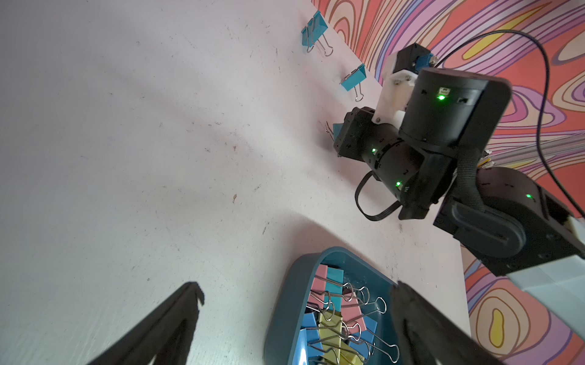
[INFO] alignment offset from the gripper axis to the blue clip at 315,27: Right by 1.7 in / up by 6.0 in.
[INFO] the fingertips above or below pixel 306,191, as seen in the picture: Below.
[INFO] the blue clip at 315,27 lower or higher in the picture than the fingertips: Higher.
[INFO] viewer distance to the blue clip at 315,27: 15.0 in.
